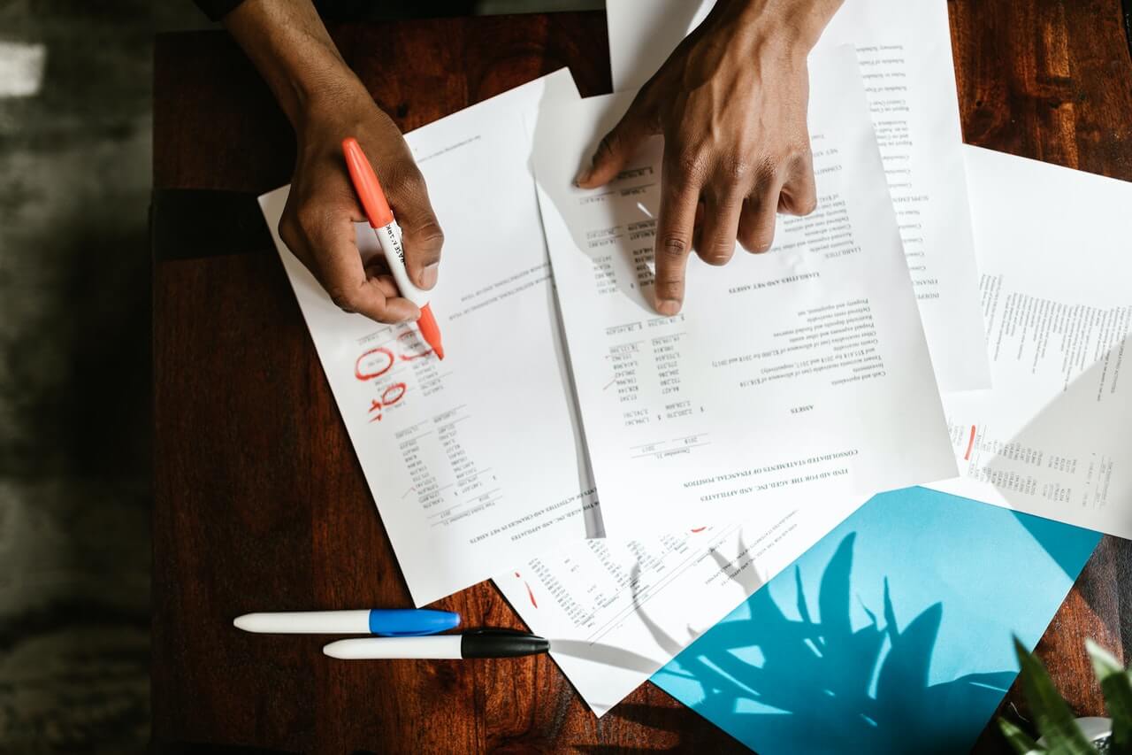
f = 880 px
(1) What's the real length of the blue marker at (350, 622), longest dimension, in metres?
Solution: Around 0.142 meters
(2) Which item takes up more length in the real world, the black marker at (443, 645) or the printed financial document at (482, 378)?
Solution: The printed financial document
(3) What distance separates the blue marker cap at (410, 621) from the camera, in metres?
Solution: Around 0.551 meters
(4) The white marker barrel at (396, 647) less wide than 0.03 meters? Reply YES or NO.
Solution: YES
(5) From the image, estimate how long the orange marker at (389, 238) really is. Answer in metres.
Solution: Around 0.140 meters
